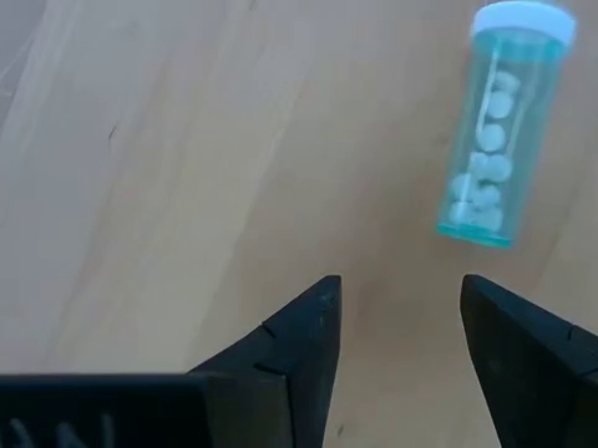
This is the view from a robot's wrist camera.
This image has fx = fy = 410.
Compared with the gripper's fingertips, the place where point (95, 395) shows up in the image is lower.
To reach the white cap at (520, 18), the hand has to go right.
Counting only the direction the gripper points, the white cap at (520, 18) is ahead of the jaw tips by 0.02 m.
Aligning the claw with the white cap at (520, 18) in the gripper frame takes 0.03 m to the right and 0.07 m up.
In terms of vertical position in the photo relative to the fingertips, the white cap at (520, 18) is further up.
